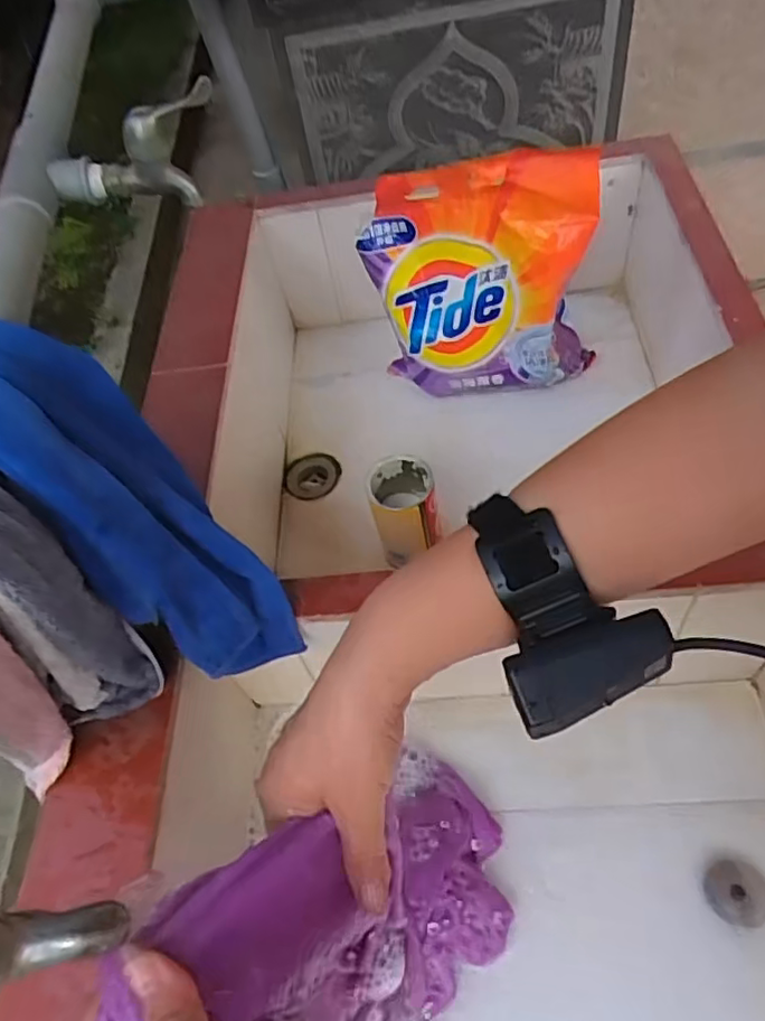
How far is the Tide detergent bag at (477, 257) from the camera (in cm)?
72.6
